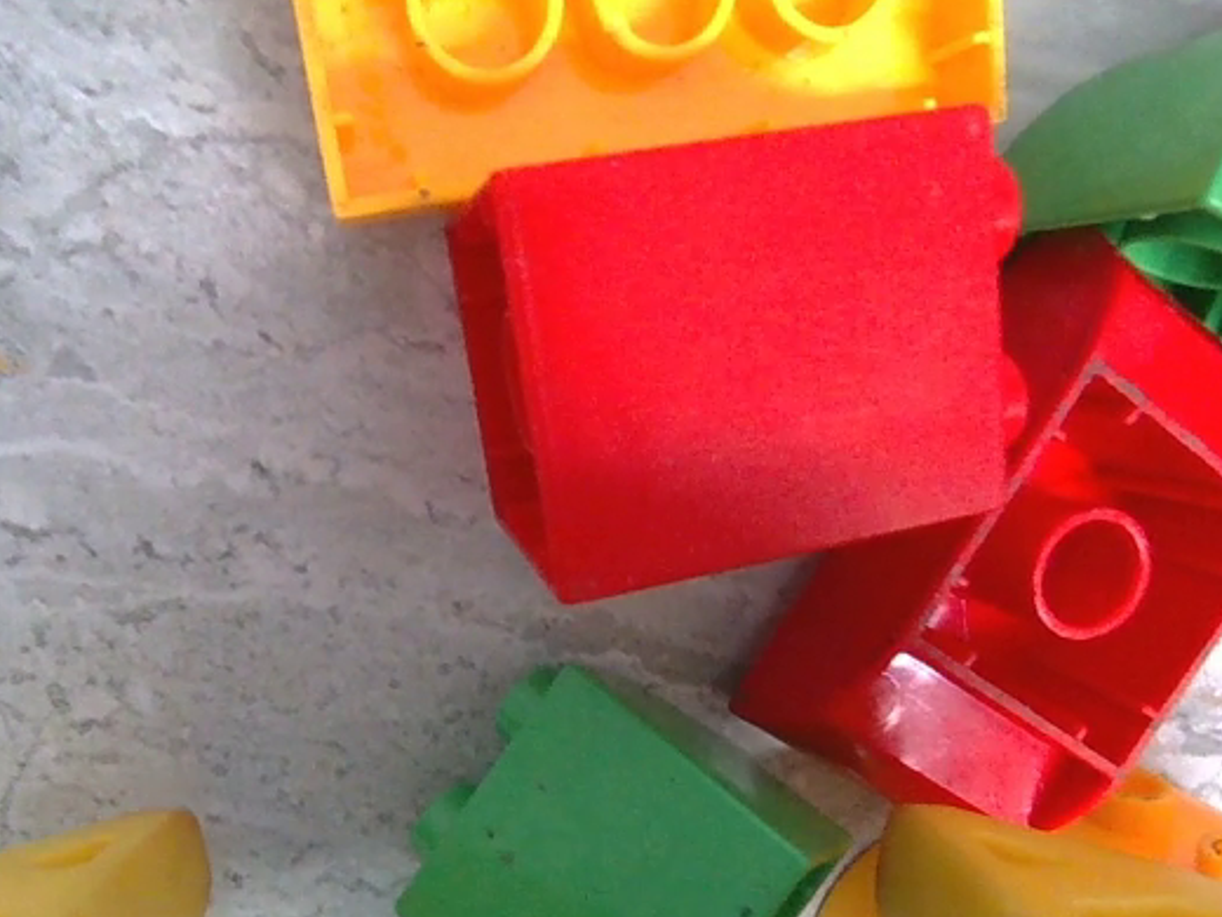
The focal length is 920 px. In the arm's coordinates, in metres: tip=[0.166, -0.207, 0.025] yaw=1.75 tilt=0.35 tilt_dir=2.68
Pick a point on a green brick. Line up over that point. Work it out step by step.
Green brick: pixel (609, 882)
Spot straight below the gripper: (538, 863)
Offset right in the picture ≈ 0.002 m
Offset up in the picture ≈ 0.008 m, after correcting for the viewing angle (in raw pixels, the point is below the landing spot)
Picture right, in the arm's axes = (cos(yaw), sin(yaw)) = (cos(1.75), sin(1.75)) = (-0.178, 0.984)
Picture up, in the arm's axes = (-sin(yaw), cos(yaw)) = (-0.984, -0.178)
Move = offset right × picture right + offset up × picture up = 0.002 × (-0.178, 0.984) + 0.008 × (-0.984, -0.178) = (-0.008, 0.001) m
Target = tip + move = (0.166, -0.207) + (-0.008, 0.001) = (0.158, -0.206) m
Distance to move = √((-0.008)² + 0.001²) = 0.008 m
Lined up to begin with (within 0.02 m)? 0.008 < 0.02, so yes
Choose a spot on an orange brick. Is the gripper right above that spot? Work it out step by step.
Orange brick: pixel (656, 43)
Spot straight below the gripper: (538, 863)
Offset right in the picture ≈ 0.011 m
Offset up in the picture ≈ 0.077 m
Picture right, in the arm's axes = (cos(yaw), sin(yaw)) = (cos(1.75), sin(1.75)) = (-0.178, 0.984)
Picture up, in the arm's axes = (-sin(yaw), cos(yaw)) = (-0.984, -0.178)
Move = offset right × picture right + offset up × picture up = 0.011 × (-0.178, 0.984) + 0.077 × (-0.984, -0.178) = (-0.078, -0.003) m
Target = tip + move = (0.166, -0.207) + (-0.078, -0.003) = (0.088, -0.210) m
Distance to move = √((-0.078)² + (-0.003)²) = 0.078 m
Lined up (within 0.02 m)? 0.078 ≥ 0.02, so no
